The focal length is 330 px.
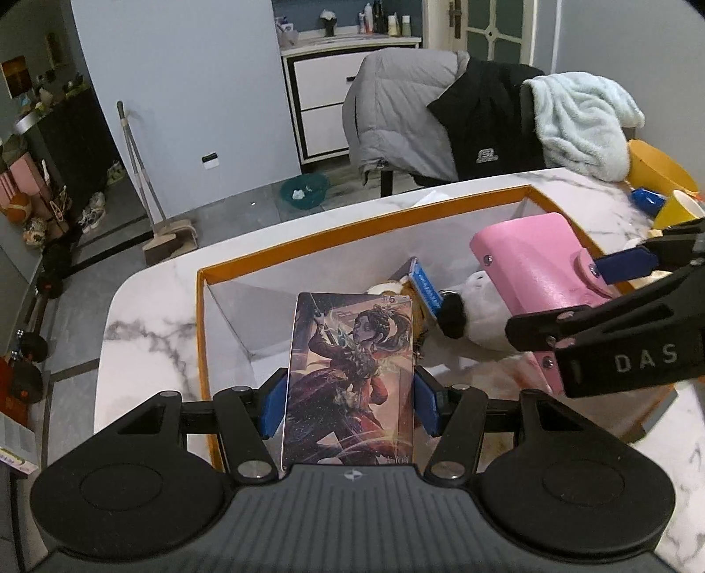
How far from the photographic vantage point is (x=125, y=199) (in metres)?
1.91

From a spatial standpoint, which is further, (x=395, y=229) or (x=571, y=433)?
(x=395, y=229)

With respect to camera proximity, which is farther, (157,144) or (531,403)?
(157,144)

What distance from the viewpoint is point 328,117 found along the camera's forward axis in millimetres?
1457

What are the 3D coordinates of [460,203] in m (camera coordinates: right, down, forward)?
(0.081, -0.071, 0.233)

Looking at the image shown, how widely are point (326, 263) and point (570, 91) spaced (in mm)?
599

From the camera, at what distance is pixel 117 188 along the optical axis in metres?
2.06

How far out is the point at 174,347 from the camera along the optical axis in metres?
0.29

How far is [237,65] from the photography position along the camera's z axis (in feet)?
3.59

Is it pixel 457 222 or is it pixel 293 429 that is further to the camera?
pixel 457 222

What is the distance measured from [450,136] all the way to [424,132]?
0.06 metres

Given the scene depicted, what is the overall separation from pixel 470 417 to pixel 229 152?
5.322ft

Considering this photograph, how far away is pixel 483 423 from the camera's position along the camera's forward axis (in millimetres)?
79

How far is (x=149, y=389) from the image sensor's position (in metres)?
0.26

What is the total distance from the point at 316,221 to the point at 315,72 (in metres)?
1.29

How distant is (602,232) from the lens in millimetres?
355

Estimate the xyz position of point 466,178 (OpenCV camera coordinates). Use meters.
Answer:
(0.262, -0.275, 0.700)
